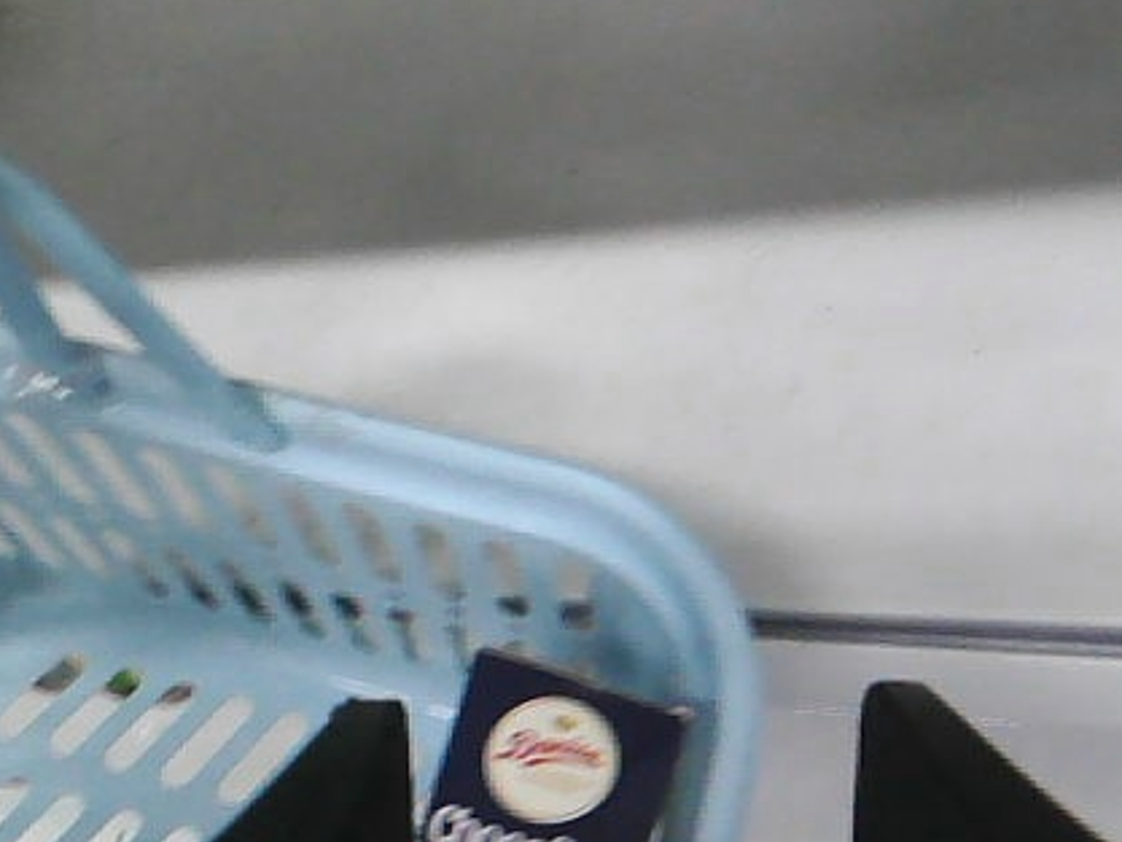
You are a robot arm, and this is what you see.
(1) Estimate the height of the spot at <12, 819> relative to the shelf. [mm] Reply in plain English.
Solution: It's 17 mm up.
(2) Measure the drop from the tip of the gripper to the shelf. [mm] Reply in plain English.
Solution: The drop is 191 mm.
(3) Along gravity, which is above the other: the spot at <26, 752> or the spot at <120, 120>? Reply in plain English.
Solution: It's the spot at <26, 752>.
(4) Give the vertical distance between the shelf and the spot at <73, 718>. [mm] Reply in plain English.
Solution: Its height is 18 mm.
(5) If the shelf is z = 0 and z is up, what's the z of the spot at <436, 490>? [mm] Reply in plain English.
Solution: Its height is 91 mm.
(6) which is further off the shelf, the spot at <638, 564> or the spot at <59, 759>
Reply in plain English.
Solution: The spot at <638, 564> is higher.
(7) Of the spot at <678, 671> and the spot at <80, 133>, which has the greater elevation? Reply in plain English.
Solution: The spot at <678, 671> is higher.
